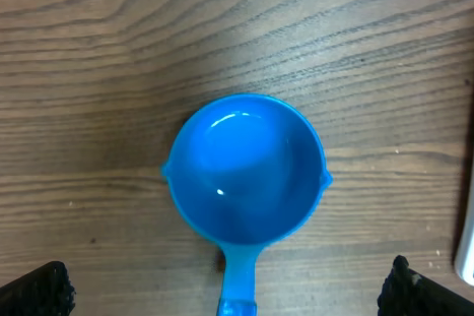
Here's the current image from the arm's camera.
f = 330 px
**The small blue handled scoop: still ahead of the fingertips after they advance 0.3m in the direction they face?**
No.

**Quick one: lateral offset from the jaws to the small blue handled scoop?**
Right 0.010m.

